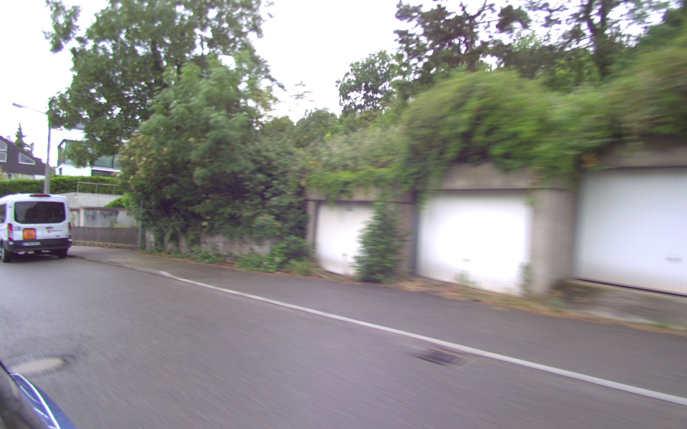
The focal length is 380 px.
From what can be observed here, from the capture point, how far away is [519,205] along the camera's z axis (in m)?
7.47

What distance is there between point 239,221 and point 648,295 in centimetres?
1083

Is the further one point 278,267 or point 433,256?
point 278,267

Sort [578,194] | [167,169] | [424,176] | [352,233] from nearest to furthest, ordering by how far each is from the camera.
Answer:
[578,194], [424,176], [352,233], [167,169]

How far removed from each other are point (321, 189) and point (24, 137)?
8149 centimetres

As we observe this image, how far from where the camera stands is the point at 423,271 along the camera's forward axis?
9200mm

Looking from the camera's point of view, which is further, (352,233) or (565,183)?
(352,233)

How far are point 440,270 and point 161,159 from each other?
32.1 feet

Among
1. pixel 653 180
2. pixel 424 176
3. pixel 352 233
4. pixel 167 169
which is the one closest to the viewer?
pixel 653 180

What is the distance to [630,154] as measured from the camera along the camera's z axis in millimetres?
6638

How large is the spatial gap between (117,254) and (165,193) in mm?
4467

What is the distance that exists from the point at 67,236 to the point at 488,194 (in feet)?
51.9

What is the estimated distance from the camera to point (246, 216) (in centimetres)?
1175

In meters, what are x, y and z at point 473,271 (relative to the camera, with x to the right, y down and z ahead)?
(2.82, 1.19, 8.16)

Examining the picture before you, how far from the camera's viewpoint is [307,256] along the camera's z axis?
11677 mm

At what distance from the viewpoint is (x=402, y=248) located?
9.35 metres

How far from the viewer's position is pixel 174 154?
1193 centimetres

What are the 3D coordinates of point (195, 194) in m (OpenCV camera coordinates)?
(-5.33, -0.72, 13.67)

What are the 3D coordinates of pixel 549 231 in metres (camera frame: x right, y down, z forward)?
(3.71, 0.30, 6.81)

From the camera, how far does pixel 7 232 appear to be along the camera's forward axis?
13756mm

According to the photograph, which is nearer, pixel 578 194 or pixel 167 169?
pixel 578 194

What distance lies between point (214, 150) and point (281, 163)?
2086 mm

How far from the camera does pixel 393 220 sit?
9.04 m
